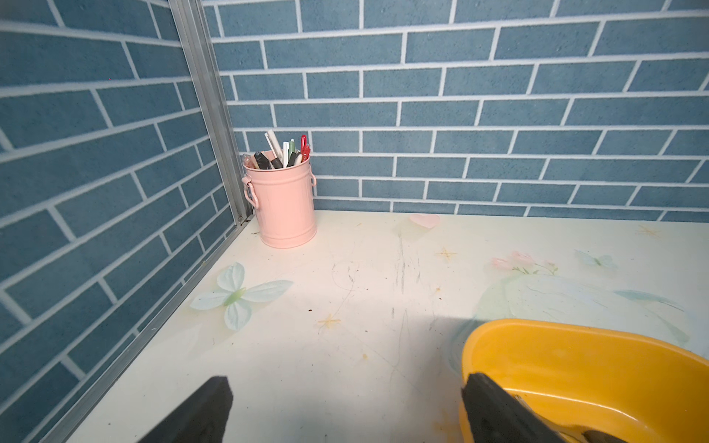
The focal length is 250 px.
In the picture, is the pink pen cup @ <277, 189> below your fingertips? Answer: no
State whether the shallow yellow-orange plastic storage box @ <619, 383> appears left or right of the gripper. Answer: right
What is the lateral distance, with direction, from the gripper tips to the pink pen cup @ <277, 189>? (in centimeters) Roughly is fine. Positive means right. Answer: -9
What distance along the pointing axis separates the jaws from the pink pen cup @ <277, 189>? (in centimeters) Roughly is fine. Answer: 27
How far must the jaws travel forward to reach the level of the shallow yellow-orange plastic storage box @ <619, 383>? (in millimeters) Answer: 53
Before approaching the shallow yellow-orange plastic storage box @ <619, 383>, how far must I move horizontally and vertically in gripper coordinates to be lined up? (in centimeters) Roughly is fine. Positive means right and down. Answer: (20, 8)
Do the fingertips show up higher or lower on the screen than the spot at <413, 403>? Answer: higher
